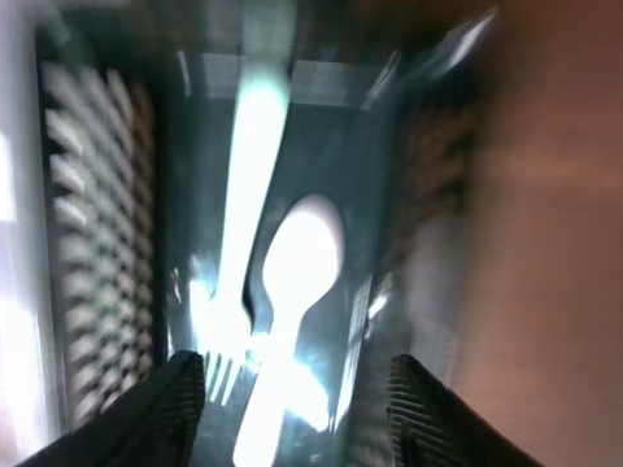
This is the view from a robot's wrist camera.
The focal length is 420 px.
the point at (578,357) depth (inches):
9
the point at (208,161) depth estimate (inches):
7
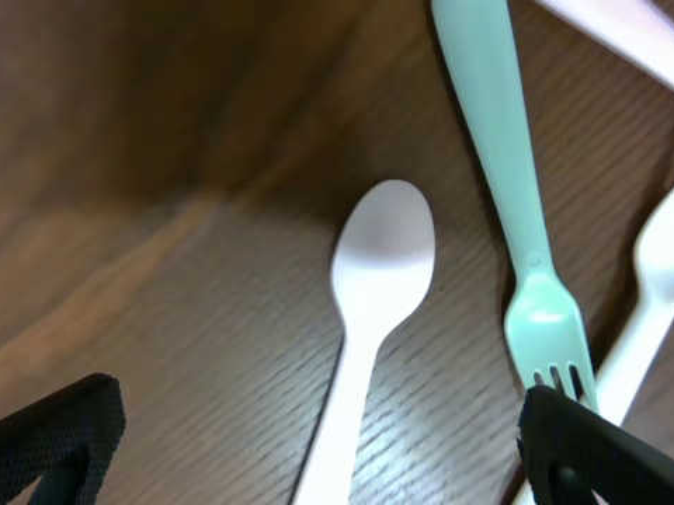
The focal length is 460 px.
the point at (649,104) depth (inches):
6
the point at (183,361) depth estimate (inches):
7
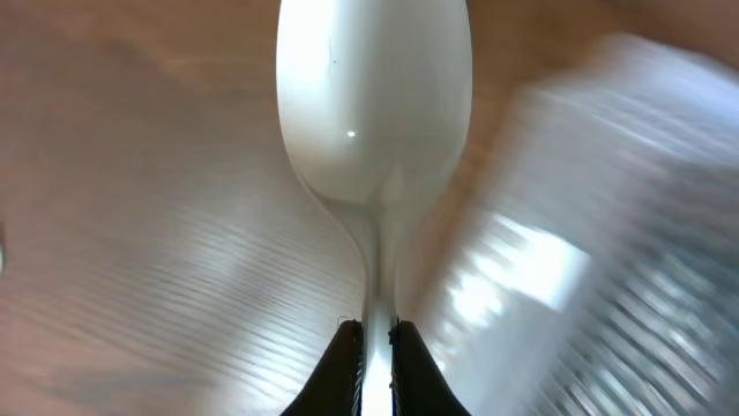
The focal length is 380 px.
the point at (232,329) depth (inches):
10
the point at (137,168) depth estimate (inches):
9
